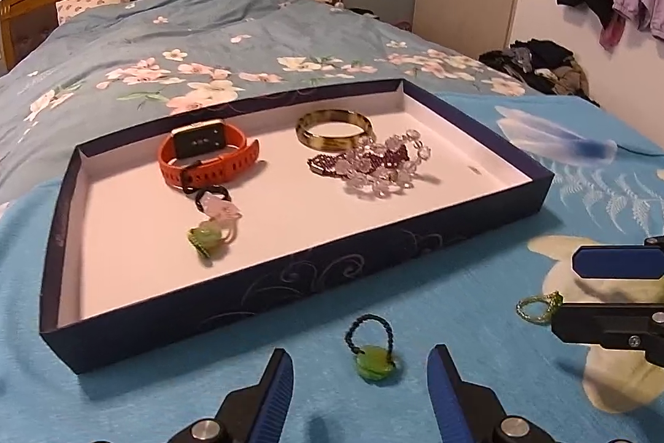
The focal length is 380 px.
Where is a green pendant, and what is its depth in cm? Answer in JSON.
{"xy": [373, 364], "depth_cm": 14.9}
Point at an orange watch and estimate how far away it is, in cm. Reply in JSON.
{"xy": [202, 137], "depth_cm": 25.6}
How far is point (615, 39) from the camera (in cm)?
113.5
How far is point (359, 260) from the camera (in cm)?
17.8
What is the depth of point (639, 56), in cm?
107.4
